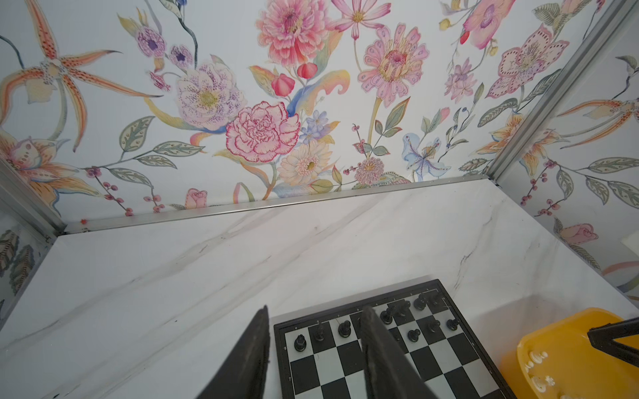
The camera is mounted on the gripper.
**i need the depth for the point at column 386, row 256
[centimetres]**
Its depth is about 48.1 centimetres.

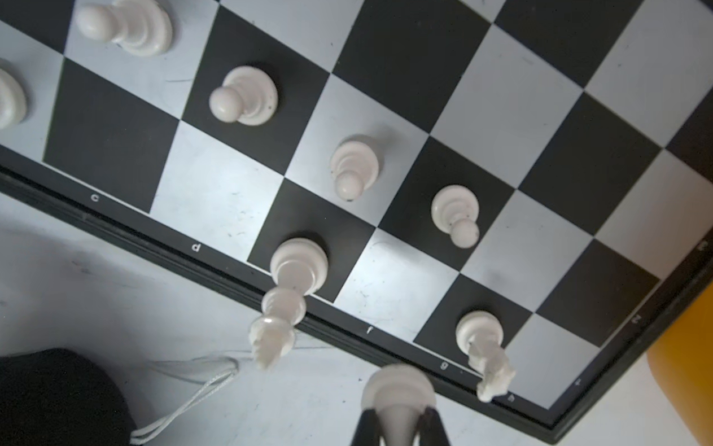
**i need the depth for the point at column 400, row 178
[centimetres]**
Its depth is about 12.7 centimetres.

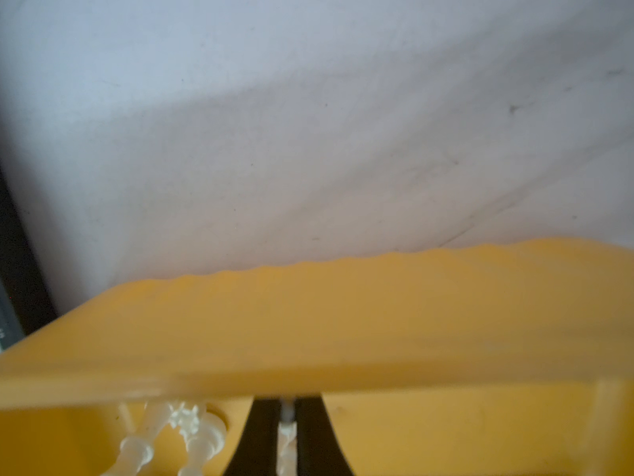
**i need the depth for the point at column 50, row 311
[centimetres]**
Its depth is about 10.4 centimetres.

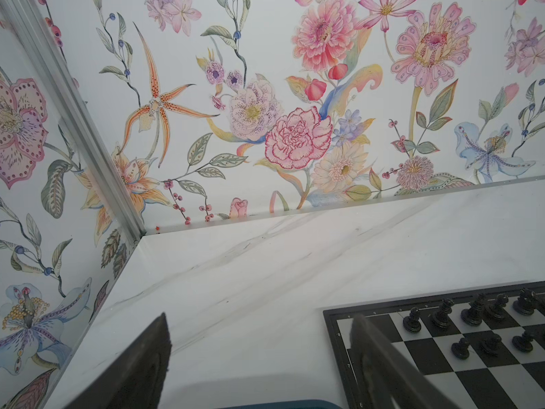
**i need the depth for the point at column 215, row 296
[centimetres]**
Its depth is about 40.4 centimetres.

